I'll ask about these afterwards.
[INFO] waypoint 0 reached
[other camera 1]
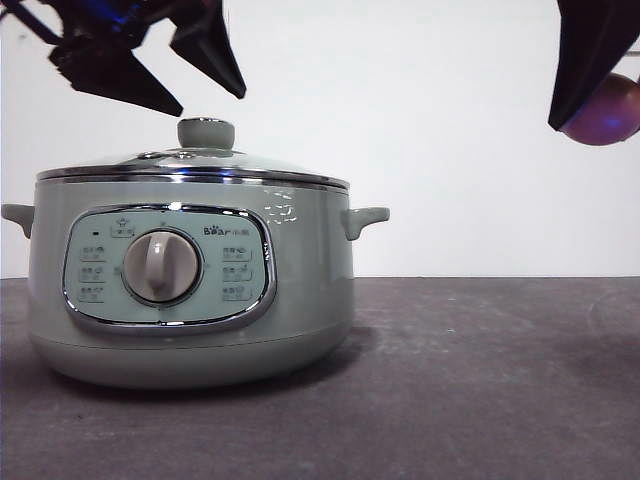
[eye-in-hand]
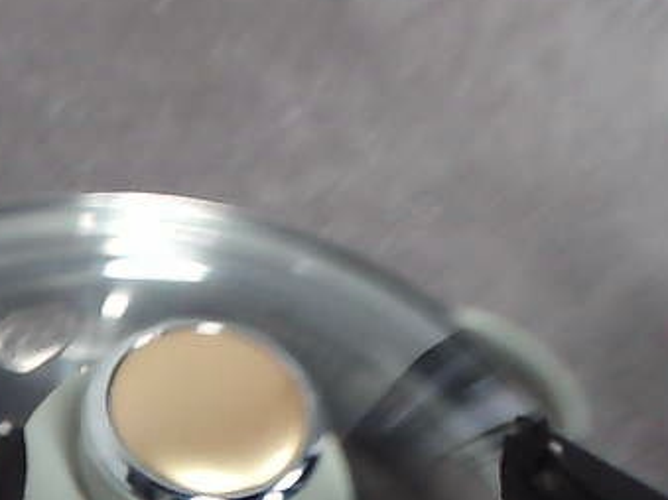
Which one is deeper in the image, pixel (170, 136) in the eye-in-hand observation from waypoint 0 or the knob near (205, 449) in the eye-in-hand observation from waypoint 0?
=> Pixel (170, 136) in the eye-in-hand observation from waypoint 0.
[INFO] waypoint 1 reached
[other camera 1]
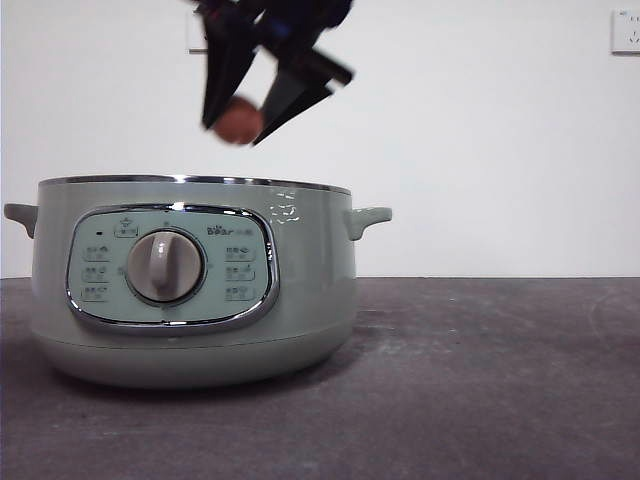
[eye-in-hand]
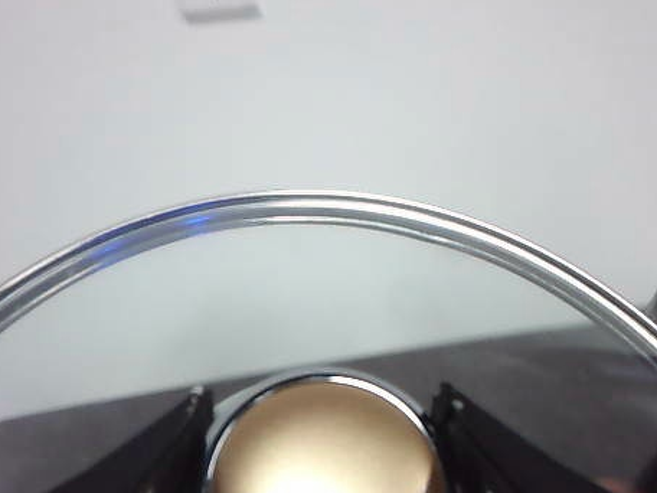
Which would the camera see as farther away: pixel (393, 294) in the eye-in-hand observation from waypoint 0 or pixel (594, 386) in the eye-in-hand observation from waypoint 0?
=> Pixel (594, 386) in the eye-in-hand observation from waypoint 0.
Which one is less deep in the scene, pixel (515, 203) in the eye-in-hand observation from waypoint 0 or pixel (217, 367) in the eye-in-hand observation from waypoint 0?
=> Pixel (217, 367) in the eye-in-hand observation from waypoint 0.
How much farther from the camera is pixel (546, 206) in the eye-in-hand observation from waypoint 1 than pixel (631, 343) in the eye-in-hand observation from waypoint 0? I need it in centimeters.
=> 25 centimeters.
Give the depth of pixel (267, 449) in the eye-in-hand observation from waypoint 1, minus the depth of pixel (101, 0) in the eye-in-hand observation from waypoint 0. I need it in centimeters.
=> -51 centimeters.
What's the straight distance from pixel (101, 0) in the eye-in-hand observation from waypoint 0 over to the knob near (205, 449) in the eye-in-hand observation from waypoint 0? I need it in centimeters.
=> 52 centimeters.
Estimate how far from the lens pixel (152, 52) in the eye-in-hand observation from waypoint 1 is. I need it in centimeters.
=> 66 centimeters.
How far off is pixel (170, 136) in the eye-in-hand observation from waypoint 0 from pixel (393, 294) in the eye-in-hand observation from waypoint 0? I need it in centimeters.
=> 28 centimeters.
